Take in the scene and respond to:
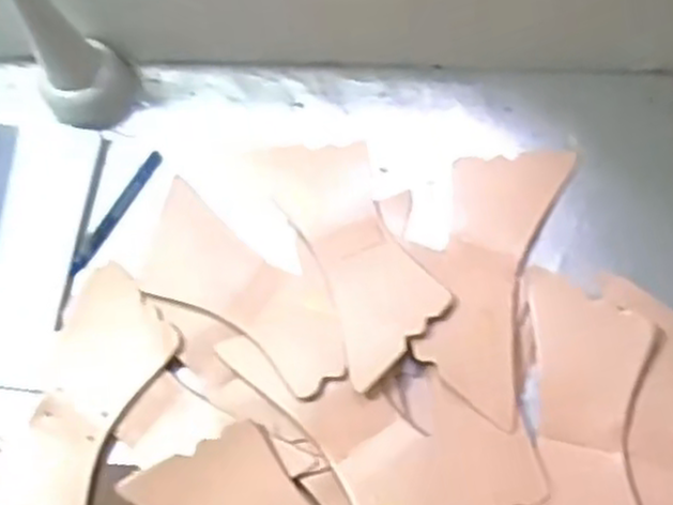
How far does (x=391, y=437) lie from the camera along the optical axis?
1.816 feet

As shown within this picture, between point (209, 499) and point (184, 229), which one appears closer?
point (209, 499)

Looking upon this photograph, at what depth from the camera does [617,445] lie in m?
0.549

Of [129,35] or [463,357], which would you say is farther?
[129,35]

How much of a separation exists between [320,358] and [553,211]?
21.3cm

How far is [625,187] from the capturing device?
2.042ft

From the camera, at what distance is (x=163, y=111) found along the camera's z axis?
0.672m

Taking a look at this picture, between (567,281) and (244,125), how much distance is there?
0.282 meters

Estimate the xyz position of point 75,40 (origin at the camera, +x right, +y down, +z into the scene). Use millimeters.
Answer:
(-197, -160, 619)

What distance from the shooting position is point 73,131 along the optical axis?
66.5 centimetres

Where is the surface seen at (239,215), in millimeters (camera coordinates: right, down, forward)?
(-75, -29, 633)

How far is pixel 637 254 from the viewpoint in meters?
0.608

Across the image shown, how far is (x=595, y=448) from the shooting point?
550mm

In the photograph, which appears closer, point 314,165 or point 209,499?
point 209,499

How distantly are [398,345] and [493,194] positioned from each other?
0.488 feet

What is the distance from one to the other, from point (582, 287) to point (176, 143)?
33.5 centimetres

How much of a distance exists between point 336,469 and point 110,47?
0.385 m

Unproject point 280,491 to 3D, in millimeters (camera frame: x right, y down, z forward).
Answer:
(-37, 159, 544)

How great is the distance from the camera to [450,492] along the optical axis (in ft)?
1.737

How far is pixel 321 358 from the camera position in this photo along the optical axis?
0.572 metres

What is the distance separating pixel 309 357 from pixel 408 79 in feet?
0.823
